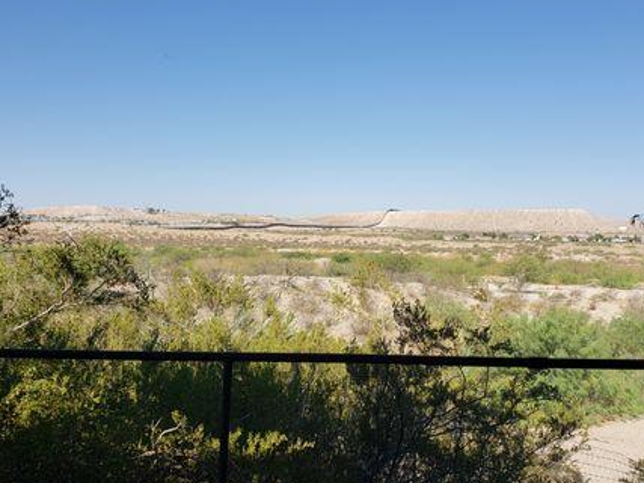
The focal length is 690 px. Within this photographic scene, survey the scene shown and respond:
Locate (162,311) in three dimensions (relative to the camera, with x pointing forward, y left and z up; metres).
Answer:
(9.06, 2.06, -0.91)

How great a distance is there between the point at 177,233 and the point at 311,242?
39.0 feet

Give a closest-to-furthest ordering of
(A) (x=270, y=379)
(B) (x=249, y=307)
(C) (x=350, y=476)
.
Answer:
1. (C) (x=350, y=476)
2. (A) (x=270, y=379)
3. (B) (x=249, y=307)

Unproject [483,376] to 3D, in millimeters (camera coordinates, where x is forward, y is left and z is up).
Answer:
(7055, -1657, -1387)

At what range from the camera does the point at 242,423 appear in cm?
617

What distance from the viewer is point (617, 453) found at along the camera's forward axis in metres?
9.89

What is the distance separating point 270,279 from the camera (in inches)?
764

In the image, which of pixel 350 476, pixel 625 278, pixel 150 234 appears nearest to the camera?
pixel 350 476

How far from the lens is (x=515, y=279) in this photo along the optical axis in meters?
31.9

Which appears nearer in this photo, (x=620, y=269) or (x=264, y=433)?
(x=264, y=433)

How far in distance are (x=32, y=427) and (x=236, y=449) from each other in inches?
61.4

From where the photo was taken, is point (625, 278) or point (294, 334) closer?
point (294, 334)

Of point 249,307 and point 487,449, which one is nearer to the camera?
point 487,449

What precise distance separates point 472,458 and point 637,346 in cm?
1183

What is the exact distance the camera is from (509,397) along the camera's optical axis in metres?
6.08

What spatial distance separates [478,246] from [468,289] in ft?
110

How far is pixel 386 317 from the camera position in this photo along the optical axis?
8664 mm

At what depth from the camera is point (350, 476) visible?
5.40 metres

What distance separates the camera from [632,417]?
12850mm

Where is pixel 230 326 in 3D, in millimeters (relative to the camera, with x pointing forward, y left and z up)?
(9174, 1204, -1119)

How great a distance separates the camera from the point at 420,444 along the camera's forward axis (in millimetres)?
5467

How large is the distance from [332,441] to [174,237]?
1883 inches

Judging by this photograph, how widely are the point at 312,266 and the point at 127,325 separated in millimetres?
24091
